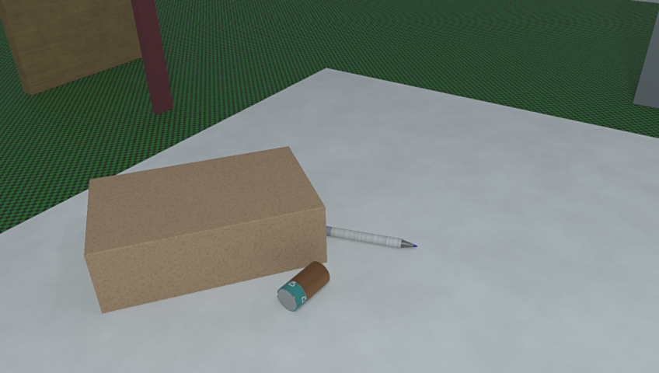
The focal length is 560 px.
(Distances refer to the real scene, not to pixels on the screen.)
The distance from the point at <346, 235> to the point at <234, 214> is 137 millimeters.
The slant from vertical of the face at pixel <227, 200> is 90°.
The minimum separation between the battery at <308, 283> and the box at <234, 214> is 17 millimeters.
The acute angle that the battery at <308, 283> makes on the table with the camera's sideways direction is 52°.
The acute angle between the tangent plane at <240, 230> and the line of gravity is 0°.
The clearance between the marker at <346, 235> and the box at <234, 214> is 9 millimeters.
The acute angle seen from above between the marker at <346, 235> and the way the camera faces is 72°.
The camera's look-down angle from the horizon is 31°.
